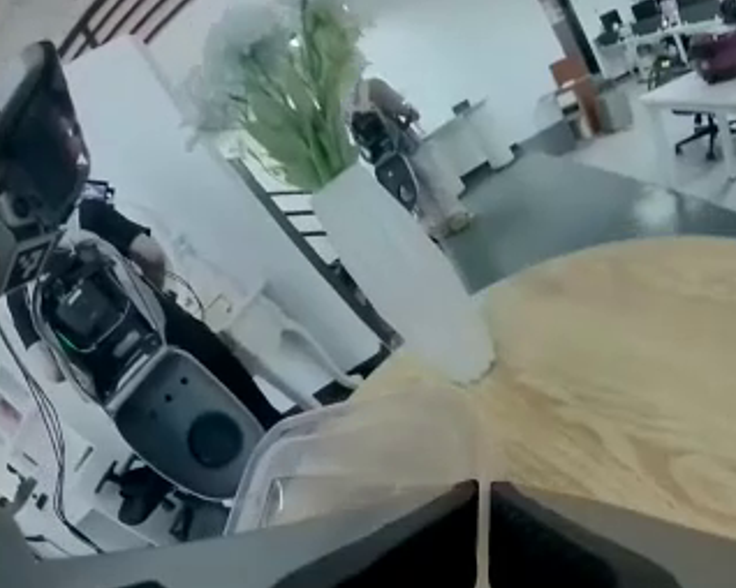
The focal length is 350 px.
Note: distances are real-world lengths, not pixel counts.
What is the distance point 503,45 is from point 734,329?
173.19 inches

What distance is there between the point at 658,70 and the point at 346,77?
18.025 feet

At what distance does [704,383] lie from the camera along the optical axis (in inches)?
5.29

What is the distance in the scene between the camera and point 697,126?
5.905 ft

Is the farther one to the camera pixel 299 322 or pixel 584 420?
pixel 299 322

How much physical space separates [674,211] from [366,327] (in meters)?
1.71

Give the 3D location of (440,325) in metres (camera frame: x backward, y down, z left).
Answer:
(-0.265, 0.024, -0.055)

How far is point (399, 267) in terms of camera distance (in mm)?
248

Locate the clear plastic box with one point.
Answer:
(325, 450)

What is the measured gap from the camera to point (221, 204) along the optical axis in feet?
5.18

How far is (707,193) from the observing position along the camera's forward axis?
1.46 meters

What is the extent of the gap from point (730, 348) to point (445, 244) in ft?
9.31

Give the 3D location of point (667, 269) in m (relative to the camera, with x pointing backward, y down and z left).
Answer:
(-0.213, -0.024, -0.237)

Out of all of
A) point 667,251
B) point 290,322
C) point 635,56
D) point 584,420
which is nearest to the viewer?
point 584,420

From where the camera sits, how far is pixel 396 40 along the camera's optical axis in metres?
3.46

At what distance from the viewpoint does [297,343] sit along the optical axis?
1.66 m

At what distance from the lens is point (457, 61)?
3.47 meters

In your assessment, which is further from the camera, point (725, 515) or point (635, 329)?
point (635, 329)
